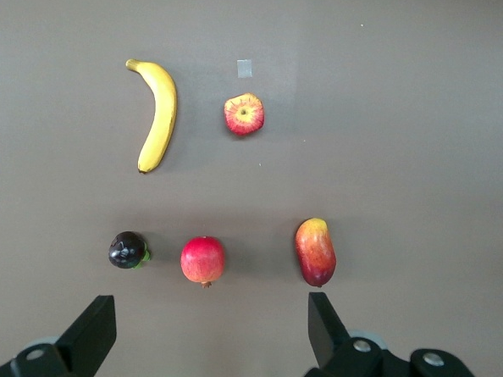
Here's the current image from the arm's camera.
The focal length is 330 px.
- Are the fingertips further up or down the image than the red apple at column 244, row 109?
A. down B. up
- A
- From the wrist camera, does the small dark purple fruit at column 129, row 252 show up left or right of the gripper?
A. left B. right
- A
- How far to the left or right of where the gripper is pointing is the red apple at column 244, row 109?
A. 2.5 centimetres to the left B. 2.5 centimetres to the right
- B
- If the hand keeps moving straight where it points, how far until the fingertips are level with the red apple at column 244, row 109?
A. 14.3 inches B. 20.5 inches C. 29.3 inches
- A
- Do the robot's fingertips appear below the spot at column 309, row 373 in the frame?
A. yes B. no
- B
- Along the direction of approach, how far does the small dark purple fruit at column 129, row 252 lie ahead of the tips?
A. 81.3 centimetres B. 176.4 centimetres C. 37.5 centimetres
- C
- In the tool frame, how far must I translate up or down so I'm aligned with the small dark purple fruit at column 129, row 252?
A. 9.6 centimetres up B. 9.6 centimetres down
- B
